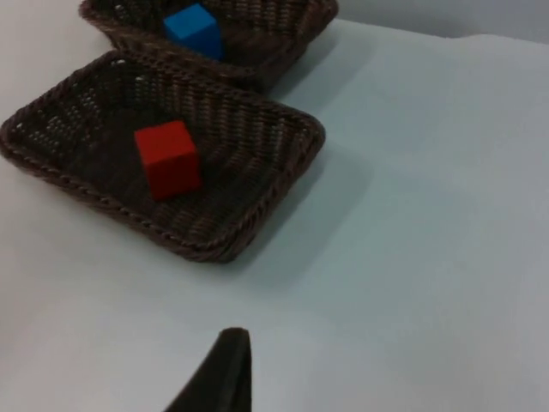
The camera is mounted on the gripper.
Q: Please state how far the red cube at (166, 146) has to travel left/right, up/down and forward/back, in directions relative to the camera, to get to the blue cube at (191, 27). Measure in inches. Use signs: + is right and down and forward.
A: 0.1, -6.2, 5.1
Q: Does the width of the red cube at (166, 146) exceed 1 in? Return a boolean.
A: true
